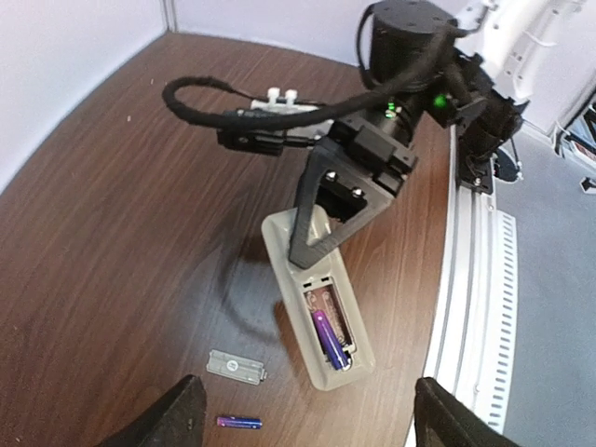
<question>Treating the picture as a map oriented with north at the top, which is further south: the remote control or the loose battery near (238, 422)?</question>
<answer>The loose battery.</answer>
<question>If a printer prints this photo starting from its bottom edge, which of the remote control or the loose battery near (238, 422) gets printed first?</question>
<answer>The loose battery.</answer>
